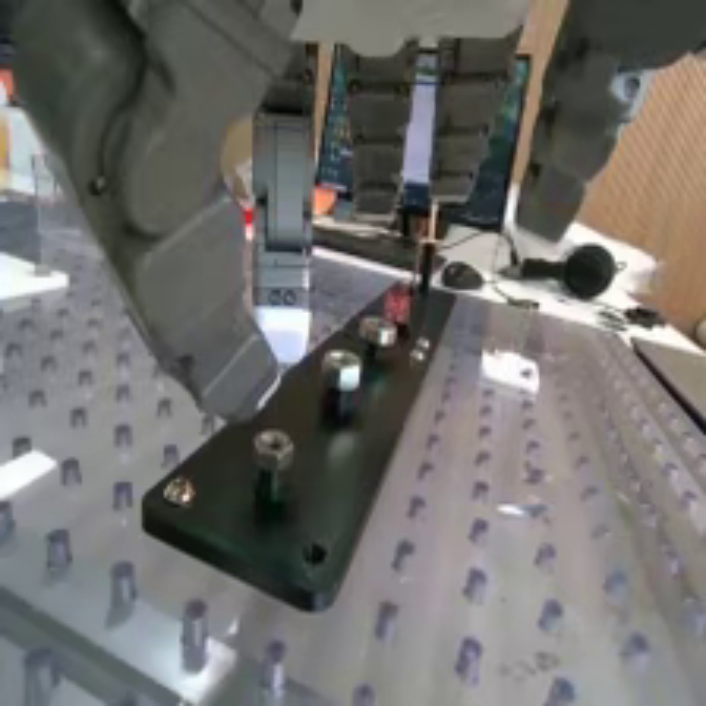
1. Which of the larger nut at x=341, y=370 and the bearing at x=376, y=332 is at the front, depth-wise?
the larger nut
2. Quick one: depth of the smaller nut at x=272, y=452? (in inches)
6 in
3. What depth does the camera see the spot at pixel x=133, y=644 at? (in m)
0.11 m
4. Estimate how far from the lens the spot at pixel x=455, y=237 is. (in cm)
128 cm
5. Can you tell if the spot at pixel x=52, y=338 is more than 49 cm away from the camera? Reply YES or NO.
NO
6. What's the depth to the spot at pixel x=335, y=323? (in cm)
35 cm
